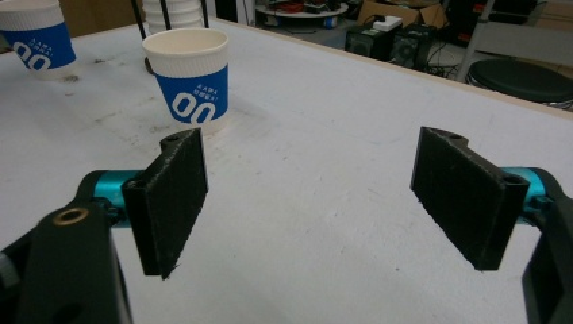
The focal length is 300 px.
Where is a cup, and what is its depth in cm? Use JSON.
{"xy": [192, 72], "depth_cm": 26.2}
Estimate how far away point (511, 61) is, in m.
1.080
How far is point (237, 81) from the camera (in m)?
0.416
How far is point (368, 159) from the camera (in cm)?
28.5
